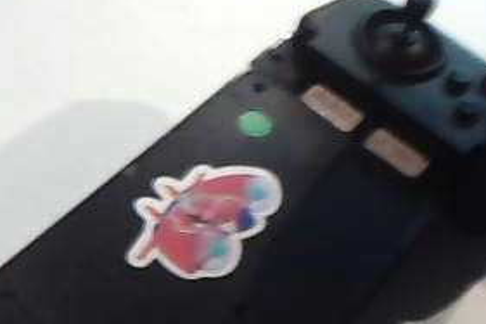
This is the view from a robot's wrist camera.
> What's the camera's distance to the reddish sticker at (x=203, y=213)? No need to be exact. Say it as you would aloud.
twenty-two centimetres
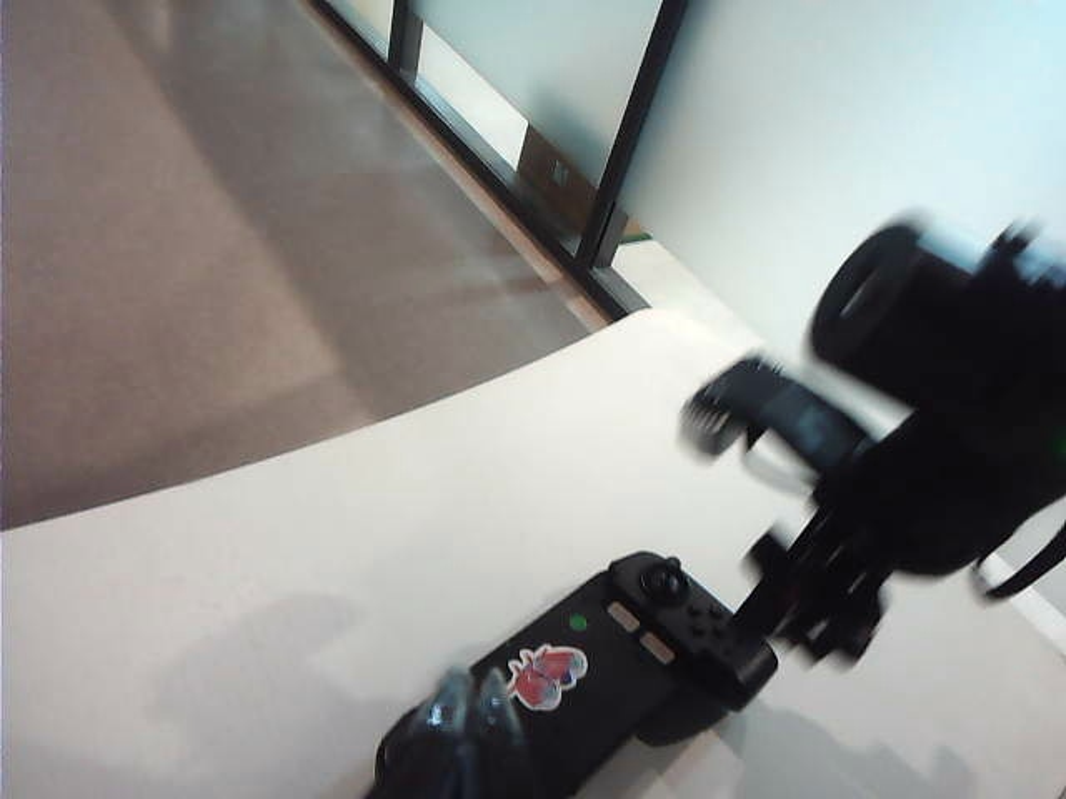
> What's the camera's distance to the reddish sticker at (x=545, y=673)? No need to be exact. Say it as you would aloud.
thirty-nine centimetres
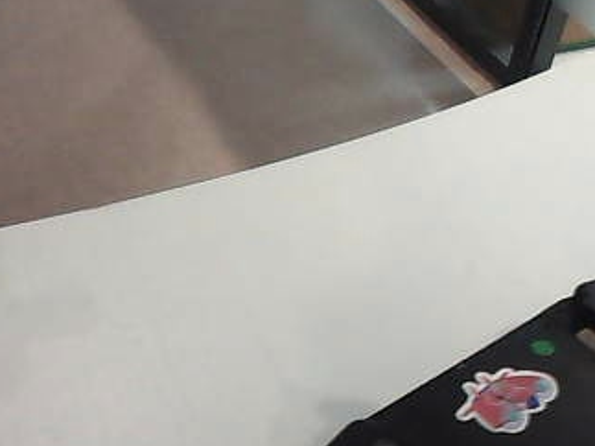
> What's the camera's distance to the reddish sticker at (x=505, y=399)? No need to be exact. Say it as you would aloud.
thirty-six centimetres
